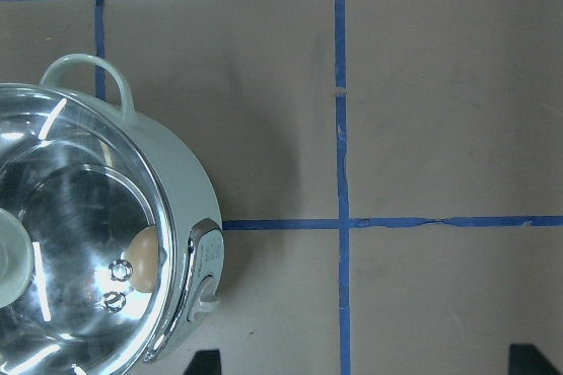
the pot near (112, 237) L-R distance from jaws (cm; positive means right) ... -21.2
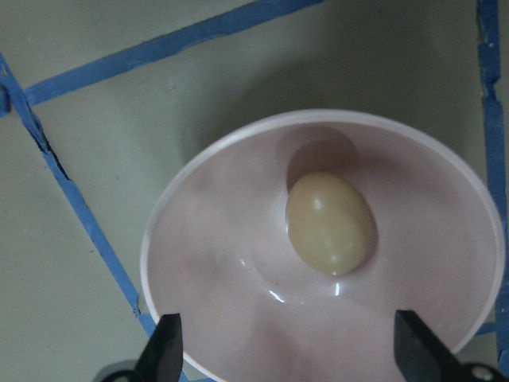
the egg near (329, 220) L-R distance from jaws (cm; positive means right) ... 2.4
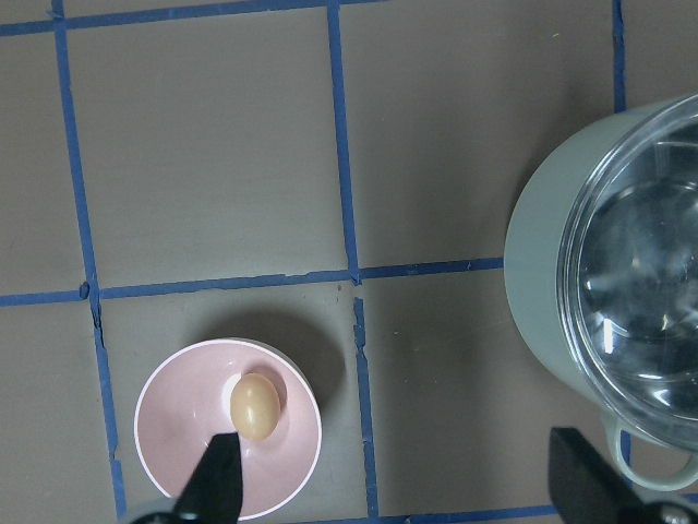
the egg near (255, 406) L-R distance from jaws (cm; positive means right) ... -9.5
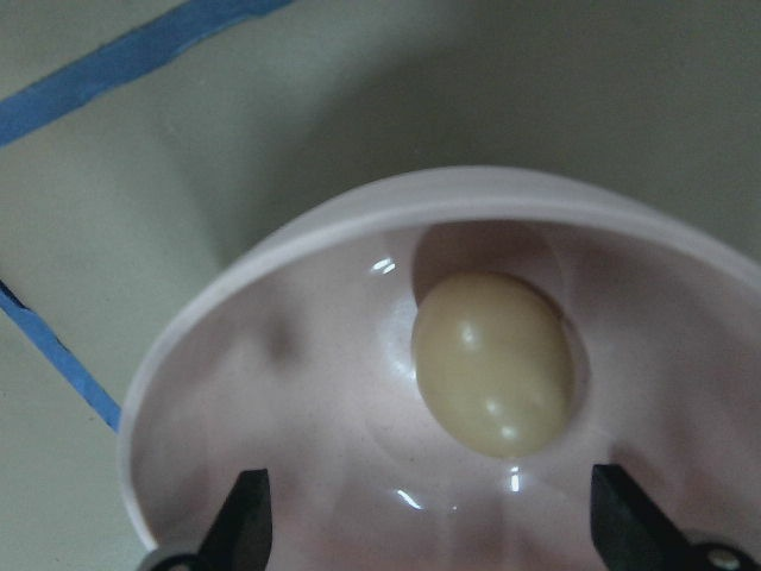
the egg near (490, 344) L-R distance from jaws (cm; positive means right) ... 1.5
